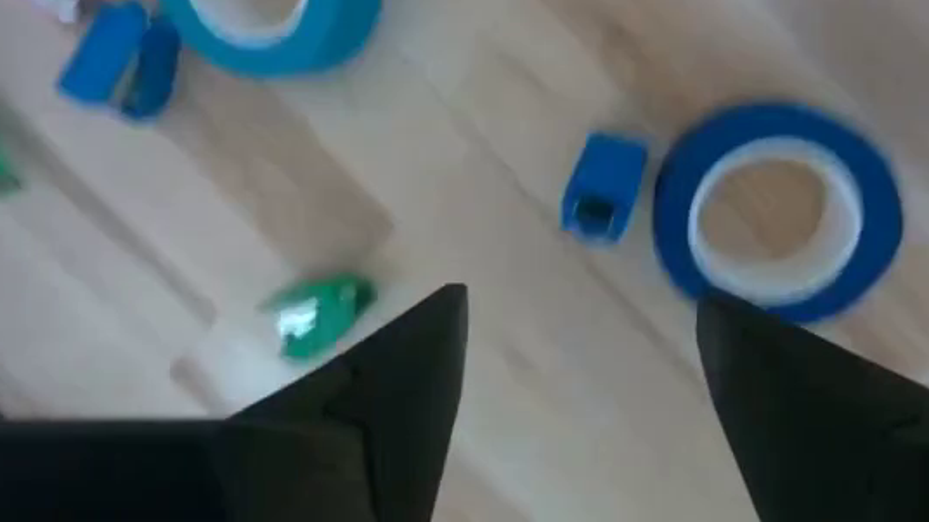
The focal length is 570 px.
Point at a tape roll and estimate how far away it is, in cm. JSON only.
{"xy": [805, 287], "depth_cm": 14.8}
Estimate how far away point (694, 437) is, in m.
0.196
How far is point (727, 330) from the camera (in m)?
0.089
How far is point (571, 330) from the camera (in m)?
0.195
